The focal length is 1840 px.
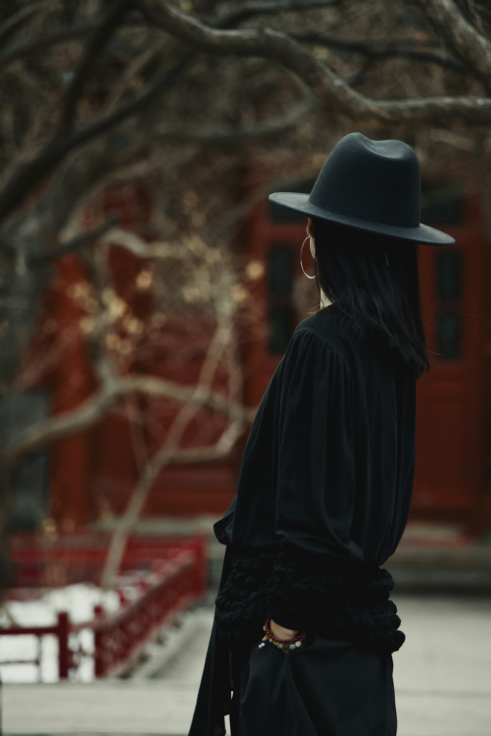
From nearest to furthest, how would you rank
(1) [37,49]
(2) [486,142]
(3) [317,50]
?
(1) [37,49]
(3) [317,50]
(2) [486,142]

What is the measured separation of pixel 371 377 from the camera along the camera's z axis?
4148 millimetres

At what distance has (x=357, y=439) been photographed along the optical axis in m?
4.07

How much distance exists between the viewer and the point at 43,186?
19.3 meters

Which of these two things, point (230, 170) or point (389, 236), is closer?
point (389, 236)

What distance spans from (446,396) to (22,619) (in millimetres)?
6792

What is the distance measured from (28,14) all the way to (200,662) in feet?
25.4

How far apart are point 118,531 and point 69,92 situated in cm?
879

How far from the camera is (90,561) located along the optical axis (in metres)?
19.0

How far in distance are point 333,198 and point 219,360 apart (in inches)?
697

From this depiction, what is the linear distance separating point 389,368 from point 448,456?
17504 millimetres

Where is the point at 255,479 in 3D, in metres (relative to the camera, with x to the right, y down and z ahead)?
(0.02, 0.25, 4.18)

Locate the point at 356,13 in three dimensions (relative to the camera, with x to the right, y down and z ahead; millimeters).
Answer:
(619, -1985, 10266)

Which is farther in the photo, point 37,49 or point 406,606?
point 406,606

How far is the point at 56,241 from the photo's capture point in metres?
14.3

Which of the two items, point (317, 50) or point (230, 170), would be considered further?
point (230, 170)

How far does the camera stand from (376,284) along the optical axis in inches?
165

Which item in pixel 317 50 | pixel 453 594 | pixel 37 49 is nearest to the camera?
pixel 37 49

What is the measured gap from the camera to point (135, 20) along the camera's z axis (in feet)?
32.4

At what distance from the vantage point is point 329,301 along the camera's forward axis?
4.25 metres

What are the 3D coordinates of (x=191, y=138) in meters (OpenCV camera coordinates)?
(-0.38, -1.61, 12.88)

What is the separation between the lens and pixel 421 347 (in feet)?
14.1

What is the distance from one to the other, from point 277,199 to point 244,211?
16.5 meters
